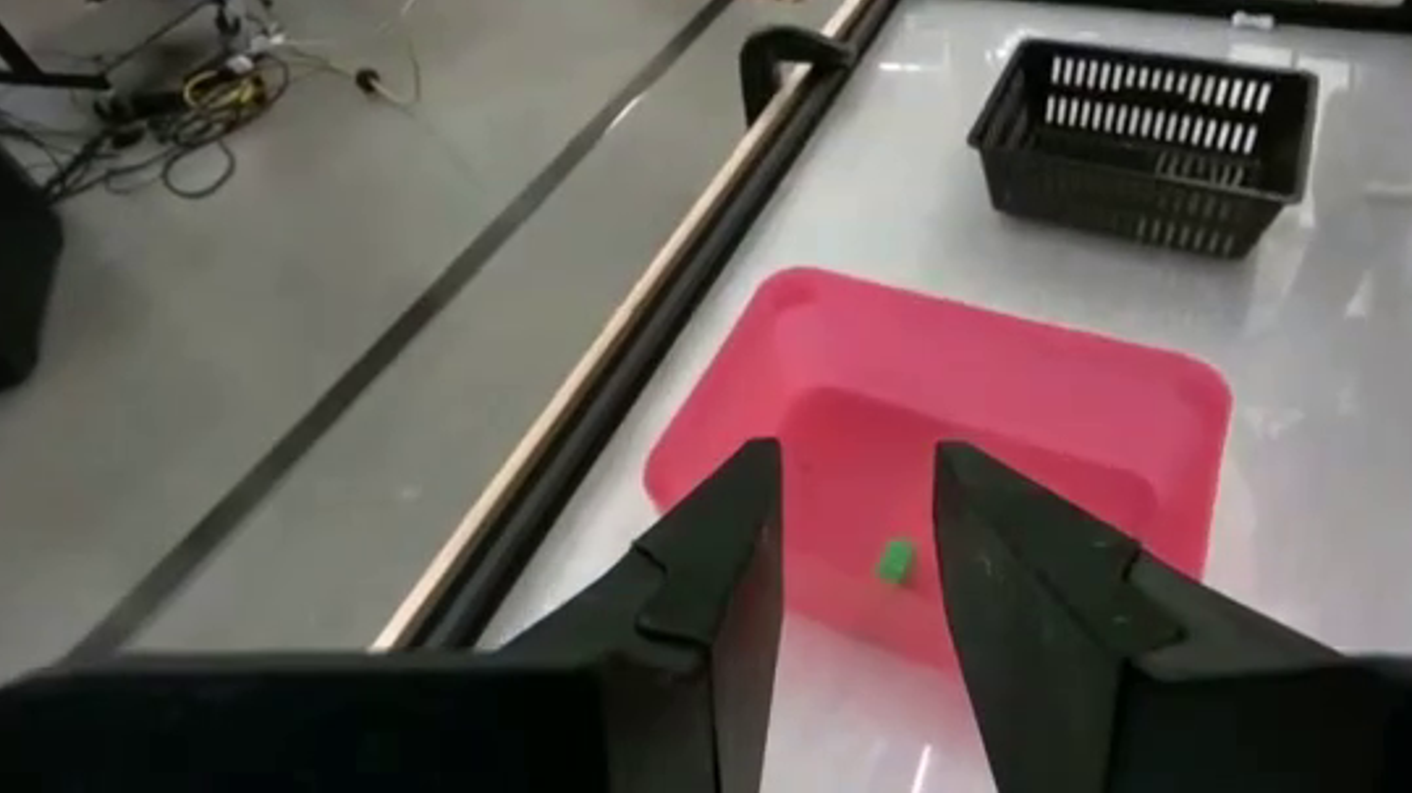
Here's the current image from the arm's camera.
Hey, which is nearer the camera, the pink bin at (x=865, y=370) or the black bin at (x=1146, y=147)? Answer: The pink bin is in front.
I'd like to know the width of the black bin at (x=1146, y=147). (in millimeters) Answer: I'd say 155 millimeters.
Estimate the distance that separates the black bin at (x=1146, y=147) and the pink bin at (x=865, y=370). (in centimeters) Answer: Approximately 23.6 centimeters.
